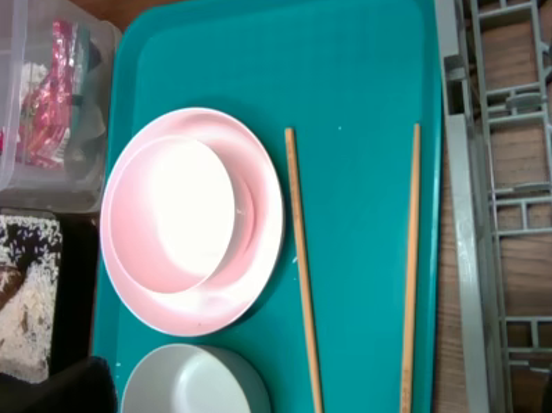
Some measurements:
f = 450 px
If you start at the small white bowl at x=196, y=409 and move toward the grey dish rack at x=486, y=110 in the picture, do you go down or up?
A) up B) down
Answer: A
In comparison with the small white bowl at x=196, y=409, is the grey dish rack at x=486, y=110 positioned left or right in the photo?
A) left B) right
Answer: B
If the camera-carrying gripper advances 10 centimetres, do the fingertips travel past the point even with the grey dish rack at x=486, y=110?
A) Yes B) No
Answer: B
